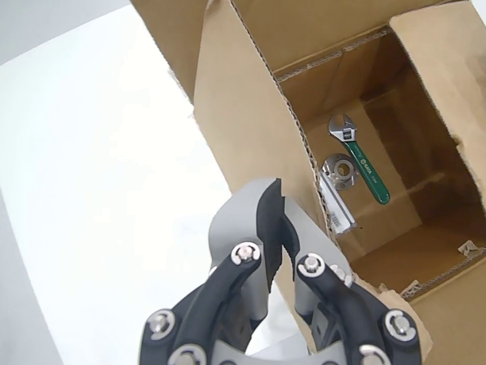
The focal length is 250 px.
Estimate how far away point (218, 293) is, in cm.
7.7
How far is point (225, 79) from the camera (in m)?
0.165
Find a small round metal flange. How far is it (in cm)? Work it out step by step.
Position in the image: (340, 171)
Endpoints: (332, 155), (349, 187)
Size in pixels = √((349 - 332)² + (187 - 155)²) = 36 px
Actual size ≈ 5.7 cm
Depth = focal length · actual size / size in pixels = 250 · 5.7 / 36 = 39.6 cm
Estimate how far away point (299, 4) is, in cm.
18.2
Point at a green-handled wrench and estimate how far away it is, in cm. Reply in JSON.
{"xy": [359, 164], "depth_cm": 37.1}
